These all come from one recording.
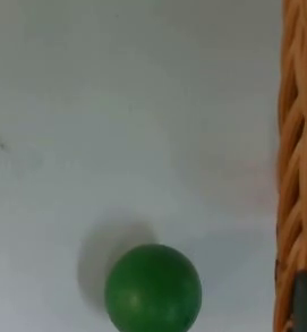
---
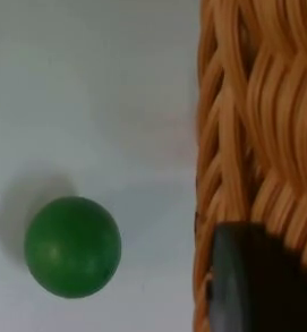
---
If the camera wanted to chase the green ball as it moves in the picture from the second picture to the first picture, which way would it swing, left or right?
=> right
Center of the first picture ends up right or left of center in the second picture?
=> left
